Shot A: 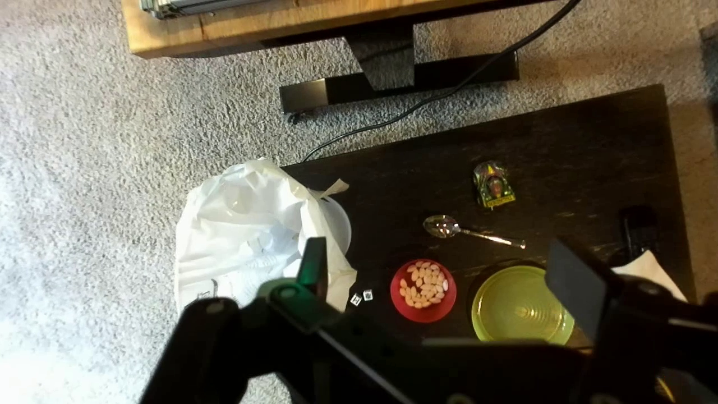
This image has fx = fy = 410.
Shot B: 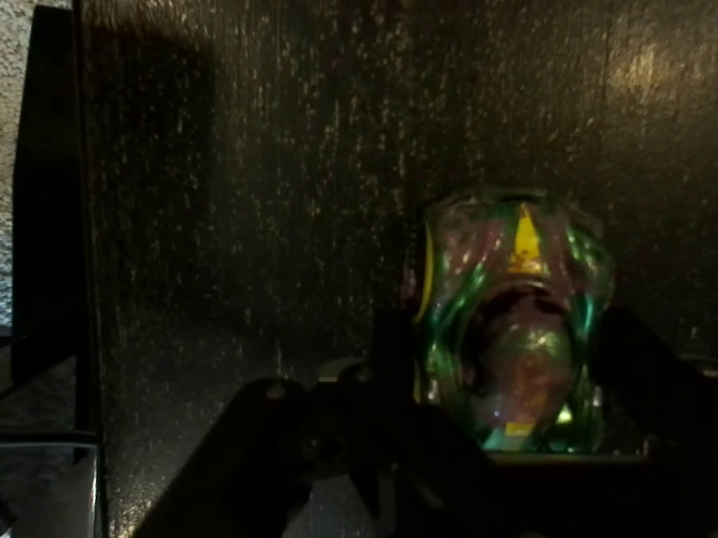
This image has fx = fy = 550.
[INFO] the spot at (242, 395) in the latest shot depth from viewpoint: 4.6 inches
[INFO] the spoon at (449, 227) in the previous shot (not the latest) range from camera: 30.8 inches
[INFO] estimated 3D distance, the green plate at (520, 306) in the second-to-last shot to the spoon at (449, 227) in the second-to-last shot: 8.0 inches
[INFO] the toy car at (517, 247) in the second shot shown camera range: 5.9 inches
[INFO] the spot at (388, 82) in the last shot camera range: 6.6 inches
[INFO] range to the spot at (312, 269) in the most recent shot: 7.0 inches
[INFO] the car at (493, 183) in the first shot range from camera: 29.7 inches
